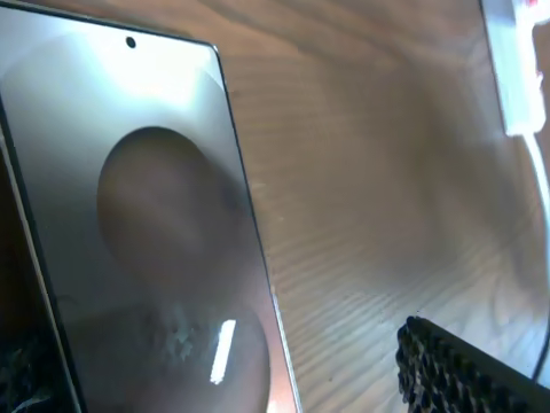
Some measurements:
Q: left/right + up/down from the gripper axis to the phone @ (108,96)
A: left: 35 mm, then up: 54 mm
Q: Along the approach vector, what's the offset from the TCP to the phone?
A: around 36 mm
